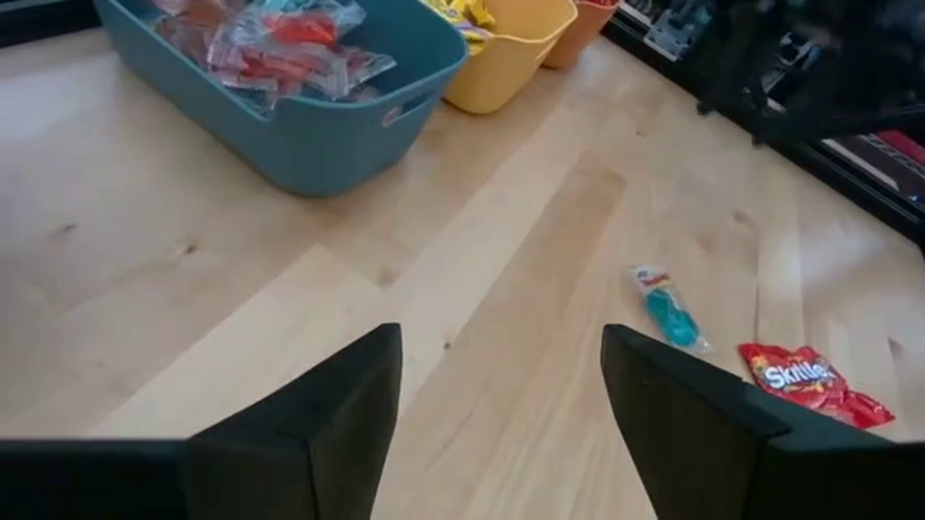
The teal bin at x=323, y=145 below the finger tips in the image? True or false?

False.

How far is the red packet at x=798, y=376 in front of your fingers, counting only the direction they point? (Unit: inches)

7.3 in.

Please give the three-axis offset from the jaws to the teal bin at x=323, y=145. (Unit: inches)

Left 3.2 in; up 1.2 in; forward 5.7 in.

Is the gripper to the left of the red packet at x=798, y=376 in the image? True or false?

True.

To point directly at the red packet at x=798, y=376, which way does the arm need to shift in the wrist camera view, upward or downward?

Down.

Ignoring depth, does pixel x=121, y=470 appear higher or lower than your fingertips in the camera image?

Lower.

